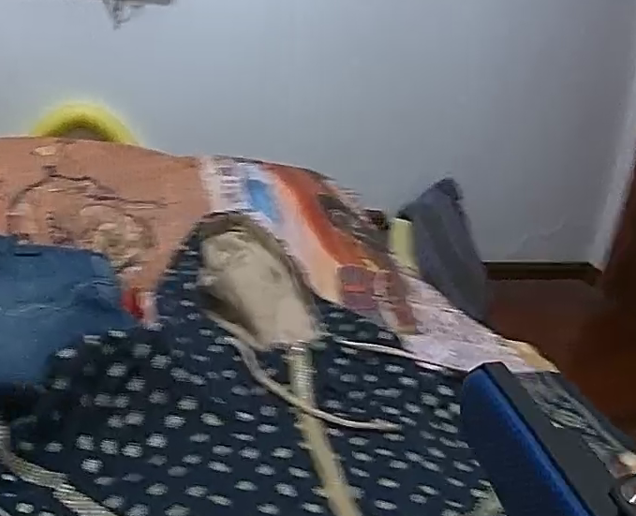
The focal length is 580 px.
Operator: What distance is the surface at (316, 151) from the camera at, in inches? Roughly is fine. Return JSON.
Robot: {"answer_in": 70}
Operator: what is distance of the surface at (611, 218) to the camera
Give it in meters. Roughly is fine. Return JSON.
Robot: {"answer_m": 2.24}
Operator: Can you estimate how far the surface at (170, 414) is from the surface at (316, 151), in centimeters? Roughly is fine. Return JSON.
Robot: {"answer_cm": 142}
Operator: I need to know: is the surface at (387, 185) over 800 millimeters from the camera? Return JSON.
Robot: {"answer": true}
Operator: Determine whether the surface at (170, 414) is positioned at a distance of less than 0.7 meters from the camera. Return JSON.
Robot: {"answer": true}
